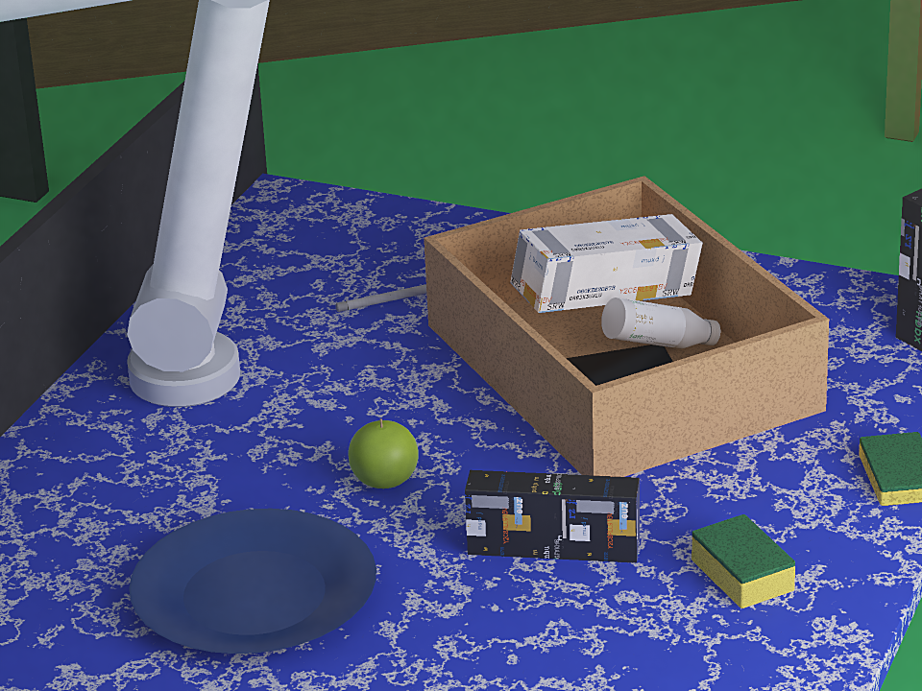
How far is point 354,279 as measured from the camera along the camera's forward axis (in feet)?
11.212

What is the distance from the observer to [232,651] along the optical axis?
9.004 ft

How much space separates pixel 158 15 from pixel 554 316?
2320 mm

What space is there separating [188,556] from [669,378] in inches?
21.62

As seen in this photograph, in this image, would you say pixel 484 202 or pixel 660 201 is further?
pixel 484 202

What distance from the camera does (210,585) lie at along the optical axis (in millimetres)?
2869

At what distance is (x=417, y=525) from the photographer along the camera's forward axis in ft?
9.698

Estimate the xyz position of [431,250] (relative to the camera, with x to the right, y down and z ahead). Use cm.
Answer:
(-3.4, -11.2, 324.2)

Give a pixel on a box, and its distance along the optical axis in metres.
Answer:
(552, 515), 2.864 metres

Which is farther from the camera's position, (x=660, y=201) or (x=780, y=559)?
(x=660, y=201)

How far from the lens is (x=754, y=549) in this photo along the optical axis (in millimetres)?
2830

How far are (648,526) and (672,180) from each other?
2.158m

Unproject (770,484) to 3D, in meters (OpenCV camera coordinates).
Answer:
(0.335, 0.150, 2.997)

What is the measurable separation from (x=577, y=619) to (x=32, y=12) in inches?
34.28

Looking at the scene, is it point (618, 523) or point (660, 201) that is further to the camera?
point (660, 201)

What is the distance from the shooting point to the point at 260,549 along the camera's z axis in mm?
2921

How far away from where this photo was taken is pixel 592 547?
9.443 feet

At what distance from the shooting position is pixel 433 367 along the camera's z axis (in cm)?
323.3

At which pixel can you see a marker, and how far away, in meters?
[380,297], 3.358 meters
